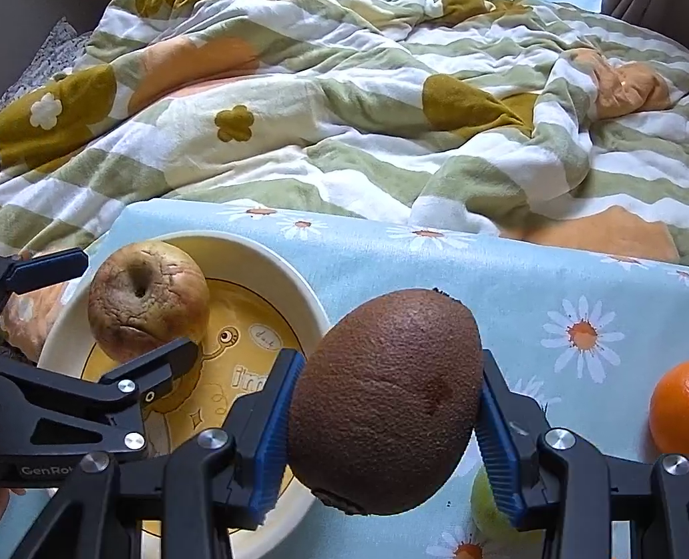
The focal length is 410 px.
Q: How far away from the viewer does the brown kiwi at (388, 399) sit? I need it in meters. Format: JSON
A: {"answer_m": 0.090}
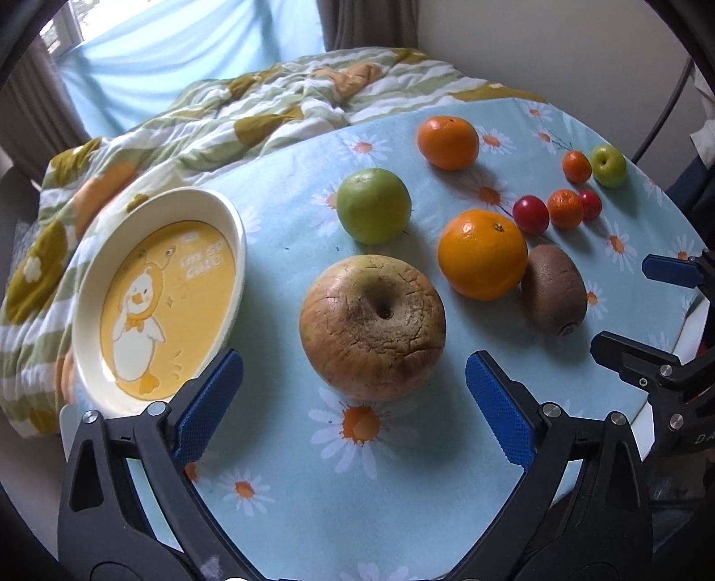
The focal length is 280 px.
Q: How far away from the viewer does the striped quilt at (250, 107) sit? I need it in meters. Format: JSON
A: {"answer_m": 0.714}
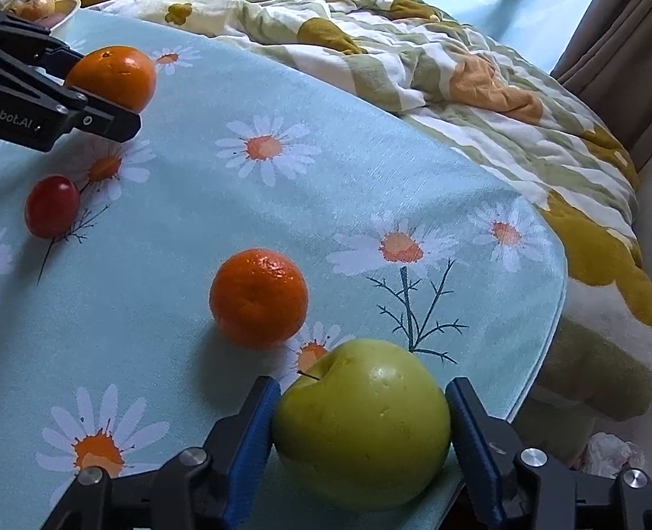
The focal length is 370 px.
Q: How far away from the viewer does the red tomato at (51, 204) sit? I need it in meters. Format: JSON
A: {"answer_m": 0.138}
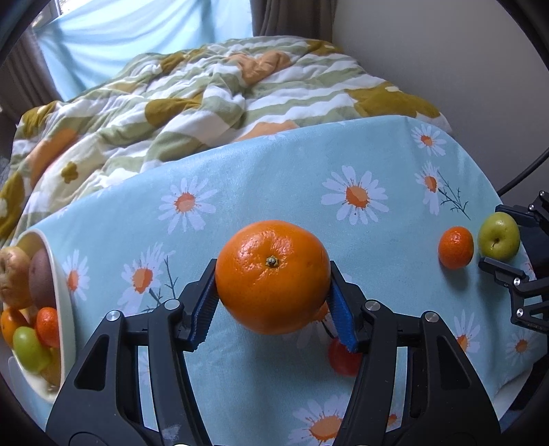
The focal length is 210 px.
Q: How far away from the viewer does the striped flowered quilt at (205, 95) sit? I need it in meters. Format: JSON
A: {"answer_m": 0.431}
